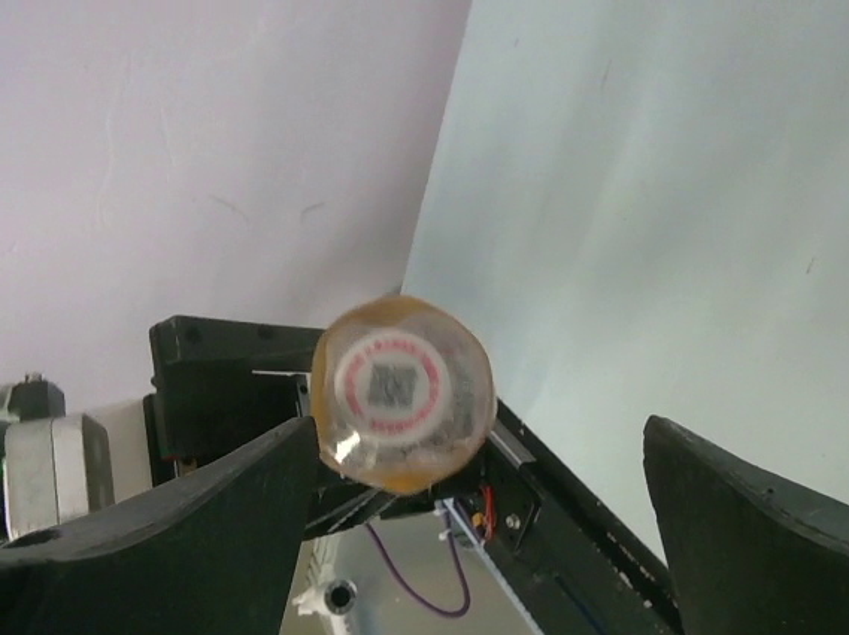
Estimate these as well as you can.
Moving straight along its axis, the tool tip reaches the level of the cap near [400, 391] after 29mm.
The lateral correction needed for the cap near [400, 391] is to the left.
